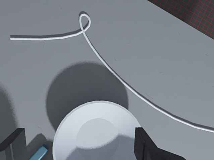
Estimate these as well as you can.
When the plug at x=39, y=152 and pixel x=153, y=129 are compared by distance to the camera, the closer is the plug at x=39, y=152.
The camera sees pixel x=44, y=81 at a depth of 234 mm.
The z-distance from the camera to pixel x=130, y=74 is 257 mm.
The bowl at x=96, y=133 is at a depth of 237 mm.
